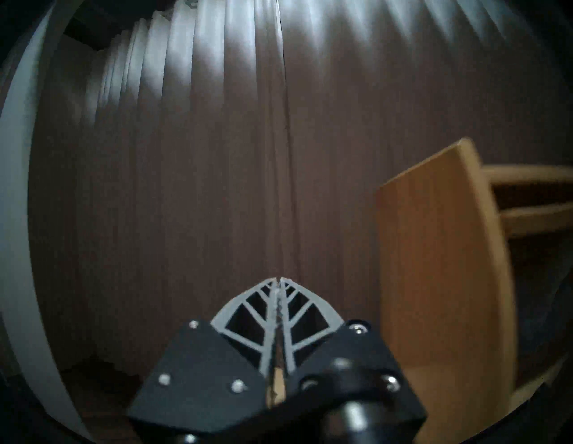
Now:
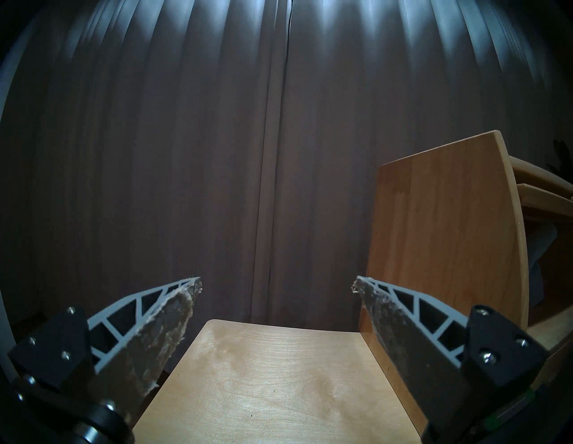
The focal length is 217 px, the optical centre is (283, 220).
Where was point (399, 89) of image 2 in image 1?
[406, 90]
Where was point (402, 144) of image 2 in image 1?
[420, 147]
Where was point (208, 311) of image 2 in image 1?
hidden
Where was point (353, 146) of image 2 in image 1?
[368, 159]
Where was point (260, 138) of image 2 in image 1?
[272, 170]
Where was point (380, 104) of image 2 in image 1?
[388, 111]
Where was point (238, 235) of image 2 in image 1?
[265, 267]
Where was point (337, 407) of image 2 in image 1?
out of view
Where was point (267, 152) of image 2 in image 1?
[281, 182]
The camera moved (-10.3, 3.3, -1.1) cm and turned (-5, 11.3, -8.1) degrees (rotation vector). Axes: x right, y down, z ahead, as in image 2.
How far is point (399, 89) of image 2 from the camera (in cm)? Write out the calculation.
Match in image 1: (406, 90)
Lens distortion: too large to triangulate
Depth by eye: about 100.6 cm
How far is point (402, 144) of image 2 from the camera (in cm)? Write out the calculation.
Match in image 1: (420, 147)
Lens distortion: too large to triangulate
Depth by eye: about 101.7 cm
